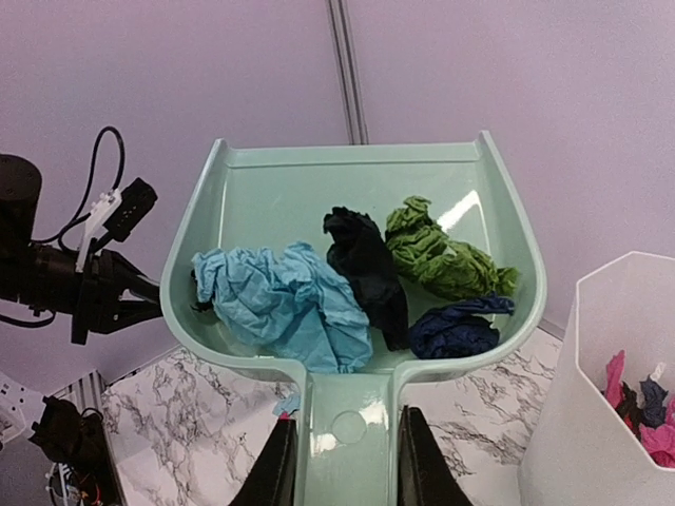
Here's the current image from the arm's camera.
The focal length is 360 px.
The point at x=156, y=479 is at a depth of 0.433 metres.
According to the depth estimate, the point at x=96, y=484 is 0.405 metres from the camera.
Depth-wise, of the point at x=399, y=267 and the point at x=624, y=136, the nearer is the point at x=399, y=267.
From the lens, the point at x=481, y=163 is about 0.169 metres away.
